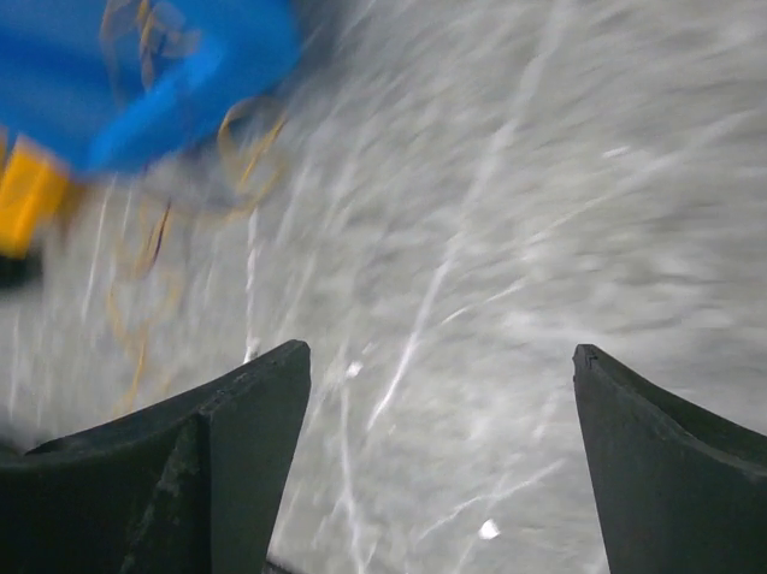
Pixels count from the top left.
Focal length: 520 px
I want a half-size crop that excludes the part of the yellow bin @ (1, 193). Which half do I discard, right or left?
left
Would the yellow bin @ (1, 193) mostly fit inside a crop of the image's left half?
yes
